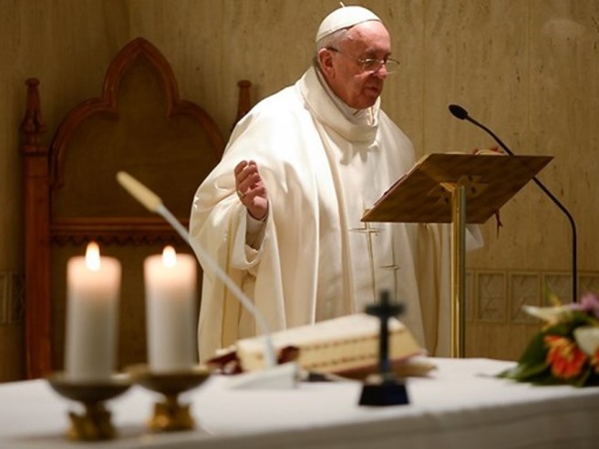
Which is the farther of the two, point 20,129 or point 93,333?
point 20,129

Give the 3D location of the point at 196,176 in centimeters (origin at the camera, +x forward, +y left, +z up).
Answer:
(1667, 57, 27)

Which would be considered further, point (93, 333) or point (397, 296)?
point (397, 296)

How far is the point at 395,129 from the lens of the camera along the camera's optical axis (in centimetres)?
1452

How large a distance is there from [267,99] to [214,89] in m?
3.23

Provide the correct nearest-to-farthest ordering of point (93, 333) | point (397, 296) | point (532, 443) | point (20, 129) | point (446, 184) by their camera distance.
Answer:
point (93, 333), point (532, 443), point (446, 184), point (397, 296), point (20, 129)

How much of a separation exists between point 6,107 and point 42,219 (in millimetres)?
643

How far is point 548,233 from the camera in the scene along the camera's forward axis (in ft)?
55.2

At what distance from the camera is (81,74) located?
17.0 m

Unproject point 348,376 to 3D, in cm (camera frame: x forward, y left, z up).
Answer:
(722, -12, -36)

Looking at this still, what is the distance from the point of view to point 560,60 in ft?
55.2

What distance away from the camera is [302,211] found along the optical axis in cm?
1333

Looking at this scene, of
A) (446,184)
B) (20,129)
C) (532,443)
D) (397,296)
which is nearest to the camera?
(532,443)

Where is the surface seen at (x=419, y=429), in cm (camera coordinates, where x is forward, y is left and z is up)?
(613, -24, -42)

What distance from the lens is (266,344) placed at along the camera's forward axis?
6906 millimetres

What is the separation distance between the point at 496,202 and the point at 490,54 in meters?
5.12

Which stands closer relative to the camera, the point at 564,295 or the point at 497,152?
the point at 497,152

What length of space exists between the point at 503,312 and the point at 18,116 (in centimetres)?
299

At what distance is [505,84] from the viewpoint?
666 inches

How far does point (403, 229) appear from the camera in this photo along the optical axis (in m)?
13.8

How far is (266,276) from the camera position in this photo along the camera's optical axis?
42.9ft

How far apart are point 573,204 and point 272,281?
4062 millimetres

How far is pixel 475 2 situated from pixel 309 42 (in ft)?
3.20
